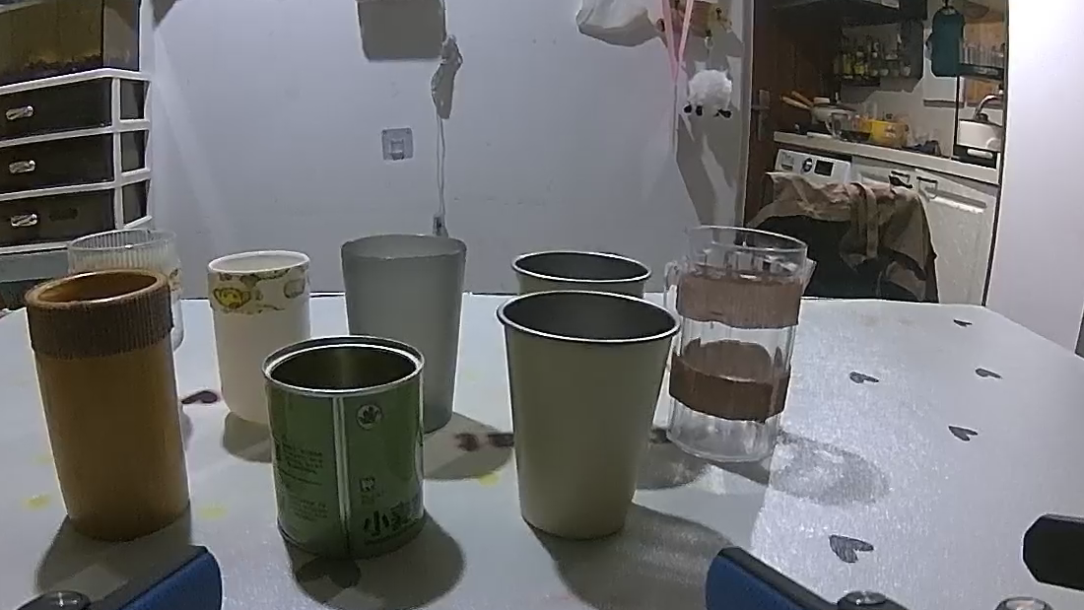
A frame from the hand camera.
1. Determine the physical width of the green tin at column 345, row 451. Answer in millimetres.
69 mm
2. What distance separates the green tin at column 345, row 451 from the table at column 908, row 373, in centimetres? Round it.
51 cm
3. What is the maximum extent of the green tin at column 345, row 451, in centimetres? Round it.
11 cm
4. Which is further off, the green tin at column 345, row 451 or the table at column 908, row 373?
the table
